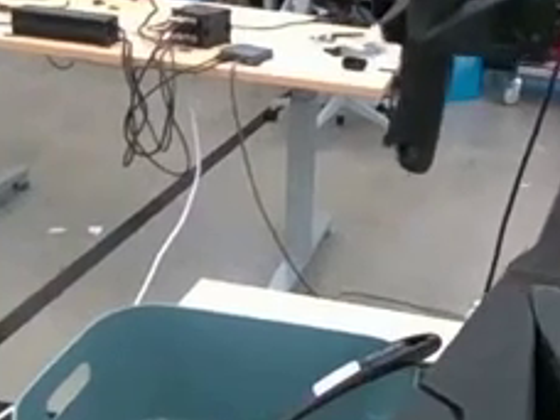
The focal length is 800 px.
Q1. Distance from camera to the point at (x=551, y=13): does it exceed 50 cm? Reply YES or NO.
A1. NO

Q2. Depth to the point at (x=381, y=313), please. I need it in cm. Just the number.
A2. 93

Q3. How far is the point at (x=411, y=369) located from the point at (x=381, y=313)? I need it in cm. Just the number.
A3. 28

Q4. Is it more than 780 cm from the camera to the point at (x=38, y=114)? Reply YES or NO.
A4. NO

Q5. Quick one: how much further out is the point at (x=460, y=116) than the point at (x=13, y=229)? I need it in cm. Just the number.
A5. 123

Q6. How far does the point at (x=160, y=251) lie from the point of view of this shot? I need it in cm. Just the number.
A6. 288

